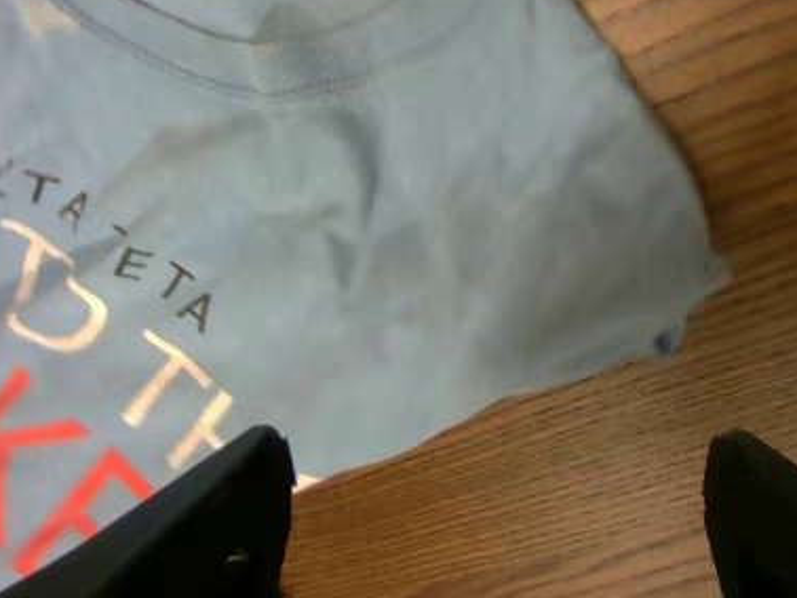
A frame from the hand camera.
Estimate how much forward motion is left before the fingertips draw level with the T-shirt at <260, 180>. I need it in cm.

Looks like 14.2 centimetres.

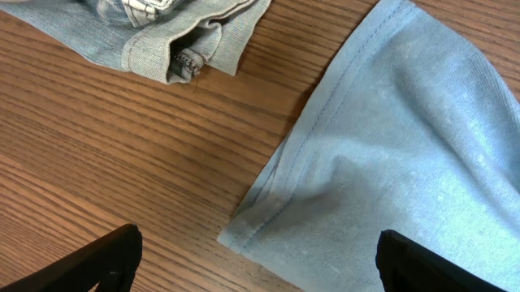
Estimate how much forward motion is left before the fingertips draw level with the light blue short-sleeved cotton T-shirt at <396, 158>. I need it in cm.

Looks like 5.7 centimetres.

